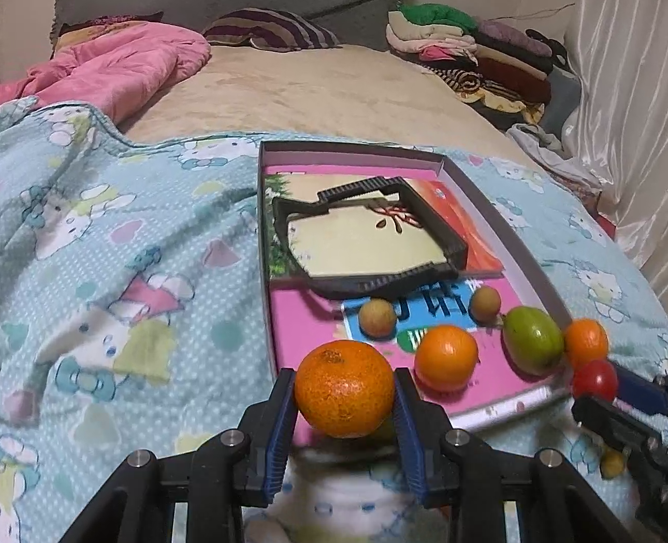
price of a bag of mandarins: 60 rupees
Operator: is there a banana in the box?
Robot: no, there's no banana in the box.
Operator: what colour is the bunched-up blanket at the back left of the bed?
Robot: pink
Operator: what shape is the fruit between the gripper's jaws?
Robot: it's round, like a slightly flattened ball.
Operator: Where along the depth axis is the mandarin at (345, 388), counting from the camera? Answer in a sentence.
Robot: The z-distance from the camera to the mandarin at (345, 388) is 3.9 in.
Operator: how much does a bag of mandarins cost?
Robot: 60 rupees
